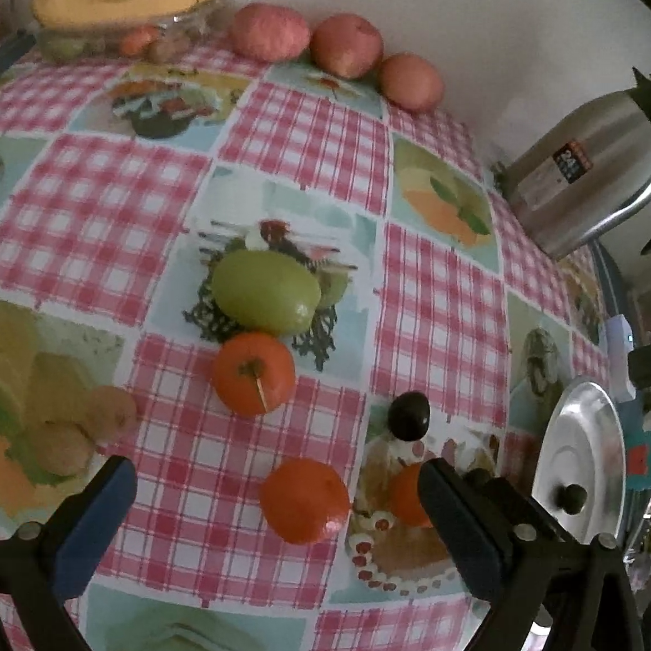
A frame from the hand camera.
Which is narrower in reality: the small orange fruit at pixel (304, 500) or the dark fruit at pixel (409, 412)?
The dark fruit.
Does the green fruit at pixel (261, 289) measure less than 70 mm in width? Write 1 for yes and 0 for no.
1
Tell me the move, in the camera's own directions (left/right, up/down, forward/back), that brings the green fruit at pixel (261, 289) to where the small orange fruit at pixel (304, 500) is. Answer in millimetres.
Right 18 mm, down 87 mm, back 16 mm.
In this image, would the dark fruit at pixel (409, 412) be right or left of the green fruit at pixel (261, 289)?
Right.
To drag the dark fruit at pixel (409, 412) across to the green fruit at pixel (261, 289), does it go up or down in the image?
Up.
